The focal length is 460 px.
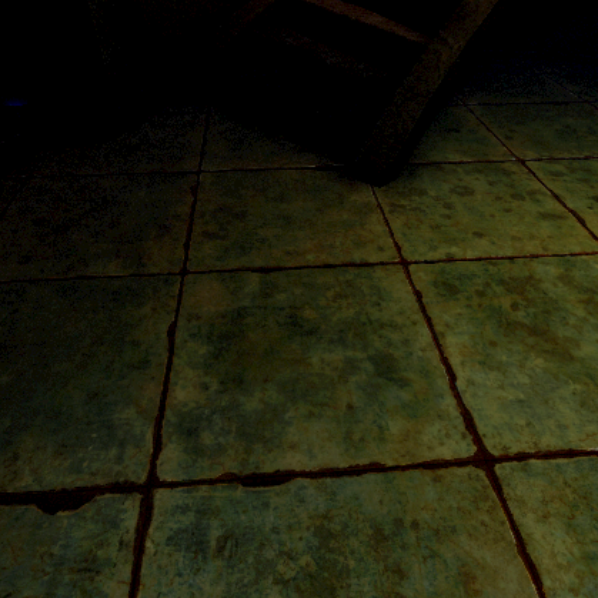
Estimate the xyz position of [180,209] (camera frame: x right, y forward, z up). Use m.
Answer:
(-0.71, 2.77, 0.53)

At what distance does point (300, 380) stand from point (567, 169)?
2610mm

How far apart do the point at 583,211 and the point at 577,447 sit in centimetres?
174

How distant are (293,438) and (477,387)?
75cm

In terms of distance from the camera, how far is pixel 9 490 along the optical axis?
1.44m

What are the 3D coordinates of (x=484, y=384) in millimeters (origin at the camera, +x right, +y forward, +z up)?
(724, 1774, -340)

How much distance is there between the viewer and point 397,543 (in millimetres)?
1321

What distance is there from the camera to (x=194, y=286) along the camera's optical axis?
7.28ft

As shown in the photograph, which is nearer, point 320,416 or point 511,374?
point 320,416

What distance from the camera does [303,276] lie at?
2.28 metres

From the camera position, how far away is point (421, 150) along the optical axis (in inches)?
134

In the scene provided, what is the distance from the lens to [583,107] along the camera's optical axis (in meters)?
4.10

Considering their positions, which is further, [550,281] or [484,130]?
[484,130]

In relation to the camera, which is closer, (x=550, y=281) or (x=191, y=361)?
(x=191, y=361)

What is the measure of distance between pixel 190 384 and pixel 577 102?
4342 mm

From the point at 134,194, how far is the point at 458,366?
2184 mm

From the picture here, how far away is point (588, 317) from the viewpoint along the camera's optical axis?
2.07m

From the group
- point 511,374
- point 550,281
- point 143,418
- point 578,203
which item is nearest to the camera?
point 143,418

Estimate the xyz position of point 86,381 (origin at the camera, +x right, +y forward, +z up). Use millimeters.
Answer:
(-835, 1772, -330)

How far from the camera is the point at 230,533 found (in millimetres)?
1339

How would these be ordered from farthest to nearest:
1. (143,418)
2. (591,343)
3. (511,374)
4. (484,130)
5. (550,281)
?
(484,130) → (550,281) → (591,343) → (511,374) → (143,418)

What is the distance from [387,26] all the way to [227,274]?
2.42 m

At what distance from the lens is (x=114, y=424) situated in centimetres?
162
